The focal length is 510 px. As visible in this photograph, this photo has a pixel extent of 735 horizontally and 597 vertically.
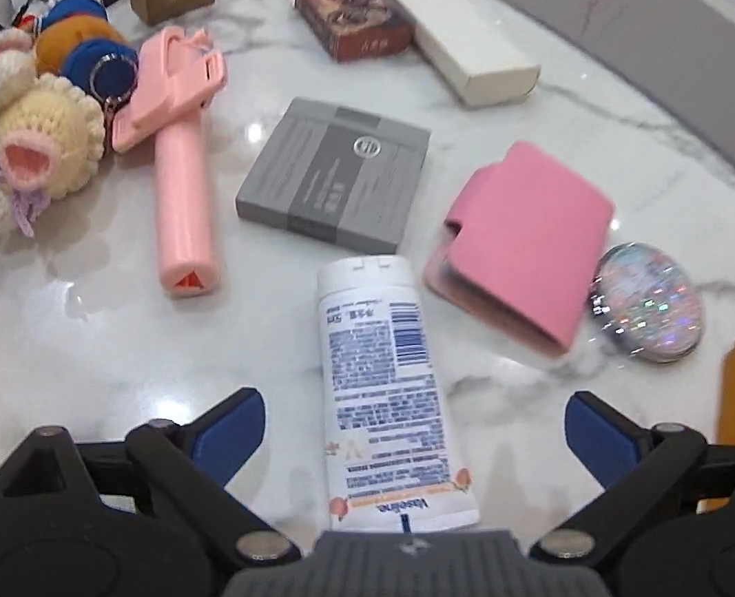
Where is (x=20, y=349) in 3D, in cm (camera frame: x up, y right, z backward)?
(-2.5, -16.3, -20.1)

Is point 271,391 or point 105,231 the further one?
point 105,231

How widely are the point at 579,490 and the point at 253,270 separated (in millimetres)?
177

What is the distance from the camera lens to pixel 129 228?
239mm

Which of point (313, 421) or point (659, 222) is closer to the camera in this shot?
point (313, 421)

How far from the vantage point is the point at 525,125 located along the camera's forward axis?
0.31 m

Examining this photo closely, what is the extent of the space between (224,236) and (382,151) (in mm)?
92

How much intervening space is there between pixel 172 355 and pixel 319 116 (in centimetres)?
14.7

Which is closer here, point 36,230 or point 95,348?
point 95,348

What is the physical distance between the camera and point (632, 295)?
24.1cm

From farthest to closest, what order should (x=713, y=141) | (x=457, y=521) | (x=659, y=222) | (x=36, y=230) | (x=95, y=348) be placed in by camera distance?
(x=713, y=141) → (x=659, y=222) → (x=36, y=230) → (x=95, y=348) → (x=457, y=521)

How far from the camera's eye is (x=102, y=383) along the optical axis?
20.1cm

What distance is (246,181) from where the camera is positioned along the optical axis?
243mm

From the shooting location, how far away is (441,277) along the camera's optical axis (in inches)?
9.55

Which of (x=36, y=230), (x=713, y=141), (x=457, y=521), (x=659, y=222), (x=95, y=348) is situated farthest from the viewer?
(x=713, y=141)

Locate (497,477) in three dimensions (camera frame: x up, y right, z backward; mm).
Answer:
(-75, 52, -201)

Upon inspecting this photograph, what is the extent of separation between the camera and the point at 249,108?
0.29 metres

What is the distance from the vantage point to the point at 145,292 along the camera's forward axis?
22.4 cm

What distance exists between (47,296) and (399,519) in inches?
7.40

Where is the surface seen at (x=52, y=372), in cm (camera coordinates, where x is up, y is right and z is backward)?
(-3.4, -14.2, -19.9)

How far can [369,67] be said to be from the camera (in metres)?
0.32

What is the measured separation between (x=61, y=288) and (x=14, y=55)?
0.11 meters

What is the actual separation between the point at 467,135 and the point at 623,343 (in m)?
0.15
